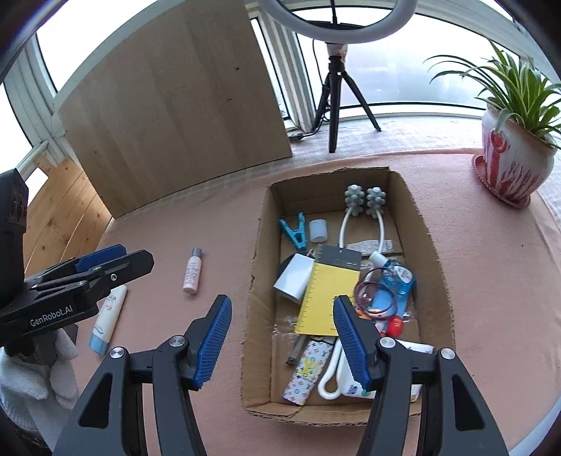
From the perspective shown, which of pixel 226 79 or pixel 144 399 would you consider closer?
pixel 144 399

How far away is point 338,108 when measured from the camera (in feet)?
1.115

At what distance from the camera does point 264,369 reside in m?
0.180

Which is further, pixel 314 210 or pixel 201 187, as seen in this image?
pixel 201 187

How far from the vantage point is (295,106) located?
427mm

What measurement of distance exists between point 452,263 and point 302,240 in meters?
0.197

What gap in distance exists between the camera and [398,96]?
415mm

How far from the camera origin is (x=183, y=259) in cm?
32.6

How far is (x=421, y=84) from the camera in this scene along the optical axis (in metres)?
0.375

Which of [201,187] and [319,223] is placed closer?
[319,223]

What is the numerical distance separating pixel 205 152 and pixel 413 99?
21.97 inches

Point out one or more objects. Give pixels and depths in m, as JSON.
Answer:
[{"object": "box", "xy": [435, 267], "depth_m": 0.158}]

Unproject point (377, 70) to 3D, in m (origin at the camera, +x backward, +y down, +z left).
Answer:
(-0.370, -0.431, -0.239)

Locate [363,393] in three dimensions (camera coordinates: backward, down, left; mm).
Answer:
(-130, 118, -64)

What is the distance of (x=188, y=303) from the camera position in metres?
0.275

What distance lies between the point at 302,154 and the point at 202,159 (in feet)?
0.693

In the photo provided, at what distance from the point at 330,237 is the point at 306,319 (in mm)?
115

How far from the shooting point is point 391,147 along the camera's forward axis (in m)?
0.363
